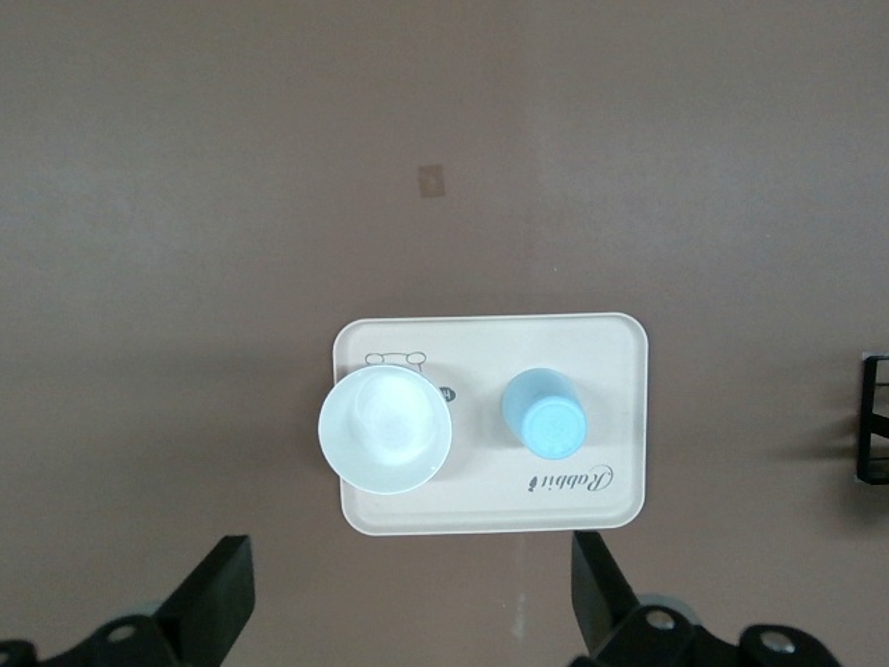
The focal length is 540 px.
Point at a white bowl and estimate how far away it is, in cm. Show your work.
Pixel: (385, 430)
Edges: (318, 430), (450, 430)
Size in pixels = 450 - 318 = 132 px
True size ≈ 11.9 cm
Depth = focal length * true size / size in pixels = 540 * 11.9 / 132 = 48.7 cm
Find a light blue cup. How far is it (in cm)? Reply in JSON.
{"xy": [545, 412], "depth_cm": 45.3}
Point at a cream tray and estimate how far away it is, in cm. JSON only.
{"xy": [485, 346], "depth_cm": 53.0}
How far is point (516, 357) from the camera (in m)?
0.53
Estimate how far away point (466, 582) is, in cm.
56.1
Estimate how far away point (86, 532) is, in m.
0.55
